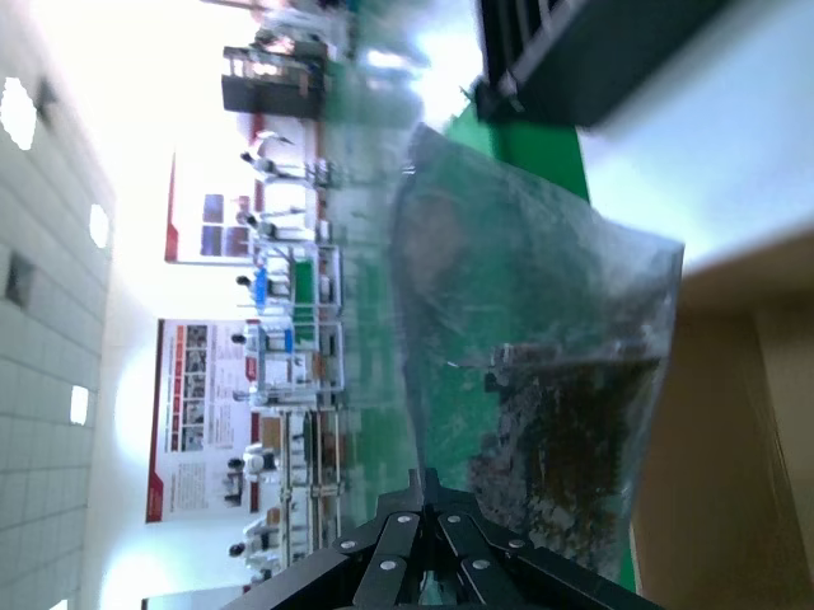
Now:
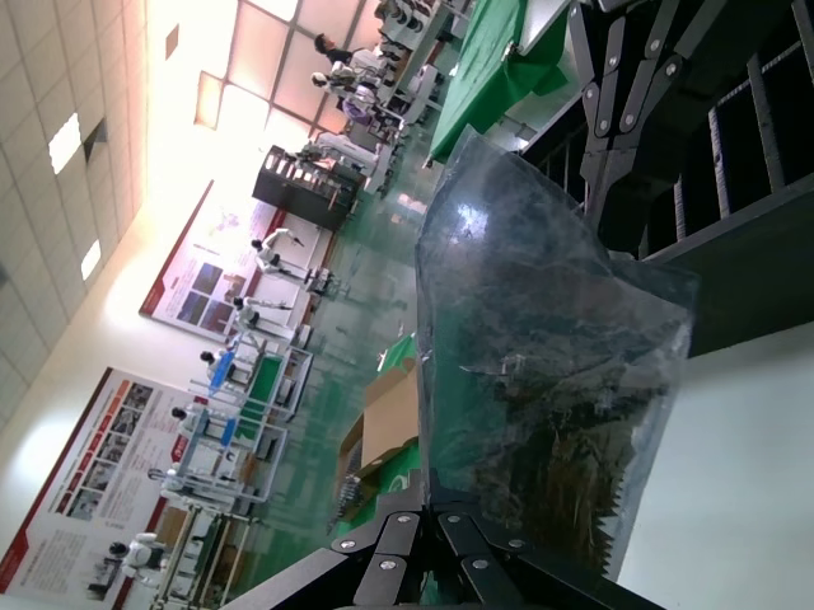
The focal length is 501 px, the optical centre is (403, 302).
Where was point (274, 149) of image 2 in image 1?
[226, 51]
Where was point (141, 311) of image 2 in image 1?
[167, 259]
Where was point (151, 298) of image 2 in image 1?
[170, 244]
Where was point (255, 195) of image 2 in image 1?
[226, 107]
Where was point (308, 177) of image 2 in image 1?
[272, 69]
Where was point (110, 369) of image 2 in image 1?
[161, 320]
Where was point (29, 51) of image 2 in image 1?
out of view
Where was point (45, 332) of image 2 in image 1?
[90, 306]
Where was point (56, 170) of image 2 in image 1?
[23, 147]
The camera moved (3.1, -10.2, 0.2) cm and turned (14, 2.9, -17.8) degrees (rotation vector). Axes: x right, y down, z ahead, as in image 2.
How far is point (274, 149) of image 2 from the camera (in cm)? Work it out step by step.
Match in image 1: (226, 51)
Lens distortion: small
With the camera's turn undone = (226, 51) rotated by (-14, -2.9, 17.8) degrees = (277, 145)
Disparity in y = 145 - 149 = -4 px, too small to triangulate
Depth ~ 787.6 cm
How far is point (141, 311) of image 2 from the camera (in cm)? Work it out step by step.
Match in image 1: (167, 259)
Lens distortion: small
With the camera's turn undone = (167, 259) rotated by (-14, -2.9, 17.8) degrees = (144, 305)
Disparity in y = 305 - 311 = -6 px, too small to triangulate
Depth ~ 727.6 cm
